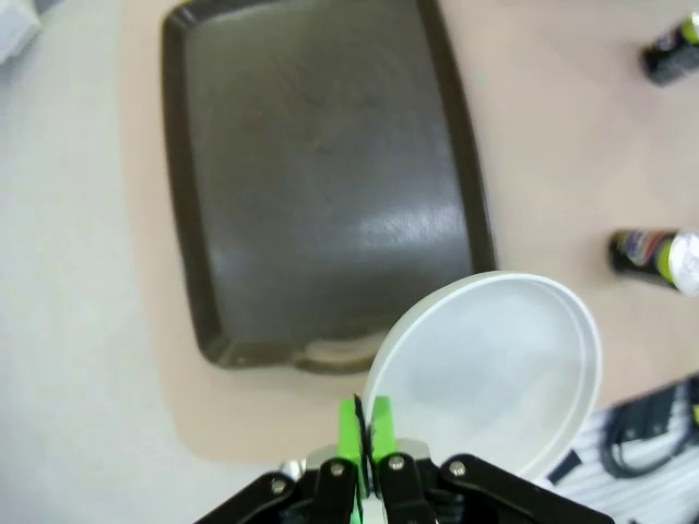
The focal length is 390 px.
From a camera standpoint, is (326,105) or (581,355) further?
(326,105)

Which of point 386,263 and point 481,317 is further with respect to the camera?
point 386,263

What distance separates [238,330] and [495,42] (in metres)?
0.383

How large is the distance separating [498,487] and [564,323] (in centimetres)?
10.1

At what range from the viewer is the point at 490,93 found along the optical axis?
326mm

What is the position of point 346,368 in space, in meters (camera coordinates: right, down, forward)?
(-0.009, 0.075, 0.344)

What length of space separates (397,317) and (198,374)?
221 millimetres

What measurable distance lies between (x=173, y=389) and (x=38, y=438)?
0.341 meters

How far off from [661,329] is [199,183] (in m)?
0.511

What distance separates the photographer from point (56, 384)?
421 millimetres

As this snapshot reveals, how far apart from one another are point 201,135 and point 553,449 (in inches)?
15.14

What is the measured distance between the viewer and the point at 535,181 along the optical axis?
33.5cm

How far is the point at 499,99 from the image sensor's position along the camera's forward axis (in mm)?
326

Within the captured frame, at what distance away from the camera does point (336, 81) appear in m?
0.333

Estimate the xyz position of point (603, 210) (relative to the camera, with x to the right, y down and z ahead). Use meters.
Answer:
(0.241, -0.072, 0.331)

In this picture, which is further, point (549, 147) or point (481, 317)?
point (549, 147)

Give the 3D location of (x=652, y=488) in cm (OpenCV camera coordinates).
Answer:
(51.2, 35.5, 47.7)

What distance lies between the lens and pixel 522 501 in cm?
8.0

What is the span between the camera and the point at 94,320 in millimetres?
394

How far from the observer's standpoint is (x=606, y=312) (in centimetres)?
34.4

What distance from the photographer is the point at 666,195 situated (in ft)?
1.050
